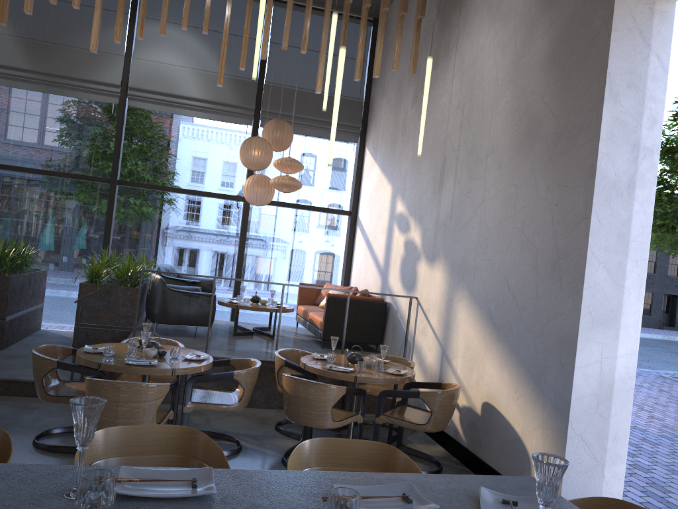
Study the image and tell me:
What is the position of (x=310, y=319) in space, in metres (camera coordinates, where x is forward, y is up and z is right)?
(8.49, -0.93, -0.42)

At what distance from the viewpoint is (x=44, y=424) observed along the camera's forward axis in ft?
16.9

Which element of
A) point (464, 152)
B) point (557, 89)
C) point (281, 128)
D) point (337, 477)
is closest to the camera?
point (337, 477)

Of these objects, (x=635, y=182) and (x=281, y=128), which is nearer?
(x=635, y=182)

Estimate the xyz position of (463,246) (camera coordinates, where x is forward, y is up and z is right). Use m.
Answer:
(5.91, 0.08, 1.25)

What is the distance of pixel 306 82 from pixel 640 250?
270 inches

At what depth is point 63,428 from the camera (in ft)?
16.4

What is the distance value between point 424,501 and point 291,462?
2.19ft

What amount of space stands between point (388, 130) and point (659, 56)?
4.90 meters

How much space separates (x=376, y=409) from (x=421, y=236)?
260cm

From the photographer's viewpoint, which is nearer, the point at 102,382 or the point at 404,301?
the point at 102,382

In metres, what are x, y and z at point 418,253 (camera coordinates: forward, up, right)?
(7.06, 0.01, 0.96)

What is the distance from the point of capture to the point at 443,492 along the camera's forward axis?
1680 millimetres

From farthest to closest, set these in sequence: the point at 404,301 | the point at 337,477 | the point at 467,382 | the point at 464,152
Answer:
the point at 404,301 > the point at 464,152 > the point at 467,382 > the point at 337,477

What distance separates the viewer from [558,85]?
4592mm

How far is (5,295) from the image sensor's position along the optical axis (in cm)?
710

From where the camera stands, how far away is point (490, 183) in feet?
18.0

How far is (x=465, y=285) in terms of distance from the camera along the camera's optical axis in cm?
577

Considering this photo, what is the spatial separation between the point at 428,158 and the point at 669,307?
30.9 m

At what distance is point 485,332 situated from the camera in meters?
5.27

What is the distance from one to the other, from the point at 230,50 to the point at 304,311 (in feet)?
14.3

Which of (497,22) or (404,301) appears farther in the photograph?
(404,301)

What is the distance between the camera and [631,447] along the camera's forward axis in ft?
22.4
